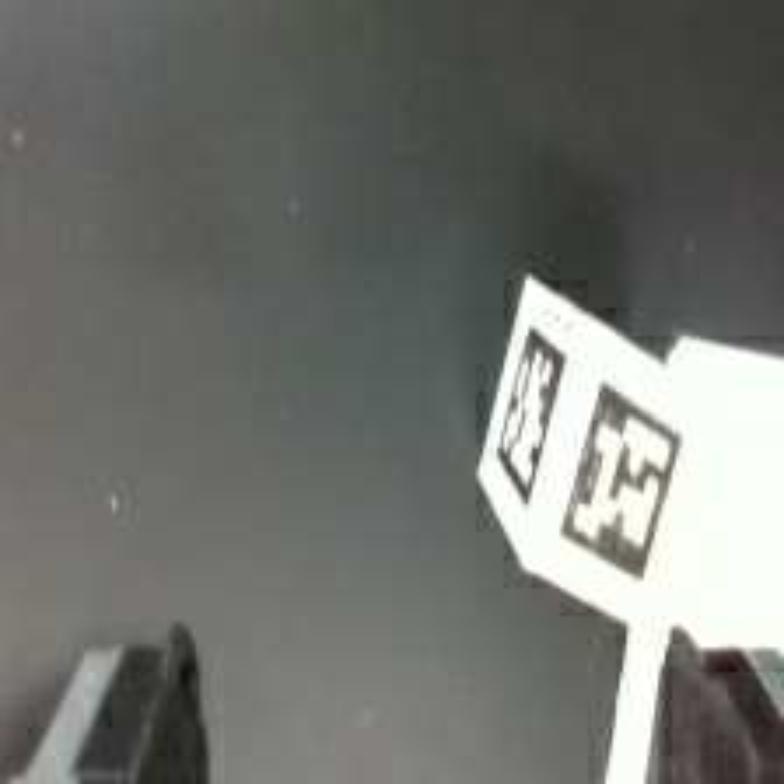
Q: Teleop here, how wide is the square tag at [579, 467] so I can set the jaws?
A: 3.9cm
